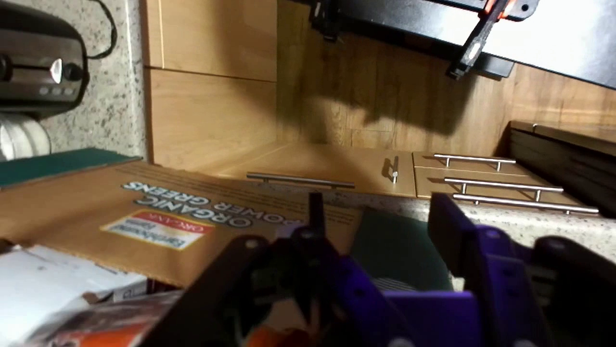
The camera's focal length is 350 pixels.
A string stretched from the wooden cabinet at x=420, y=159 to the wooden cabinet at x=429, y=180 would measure 11 in.
